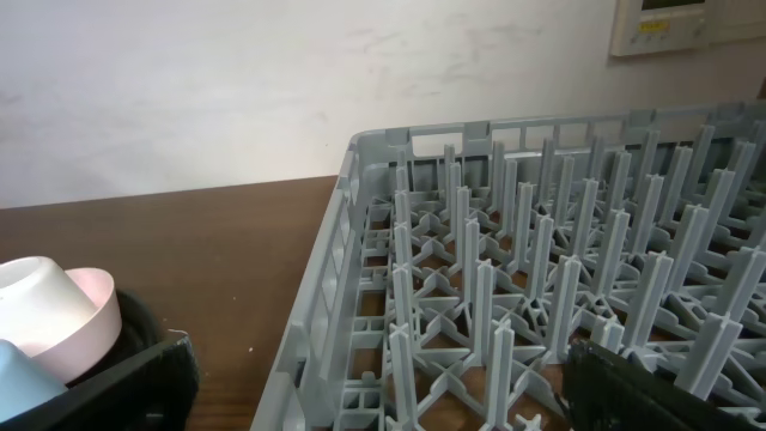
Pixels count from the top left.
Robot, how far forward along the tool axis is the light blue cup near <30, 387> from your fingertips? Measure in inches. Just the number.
3.7
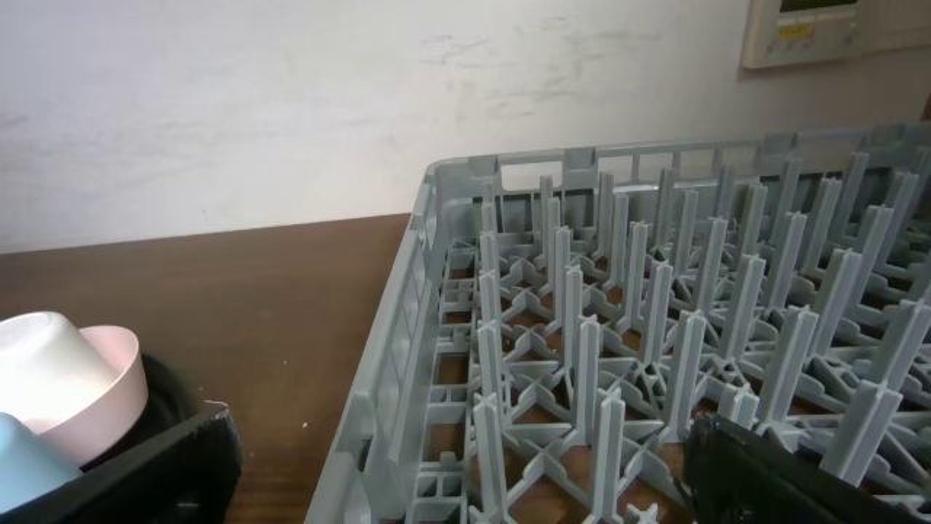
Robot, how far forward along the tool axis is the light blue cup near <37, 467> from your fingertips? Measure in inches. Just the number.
3.7
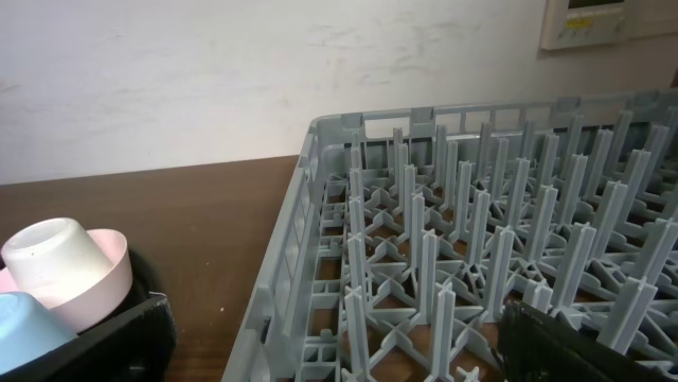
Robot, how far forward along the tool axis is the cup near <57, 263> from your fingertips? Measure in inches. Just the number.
6.7
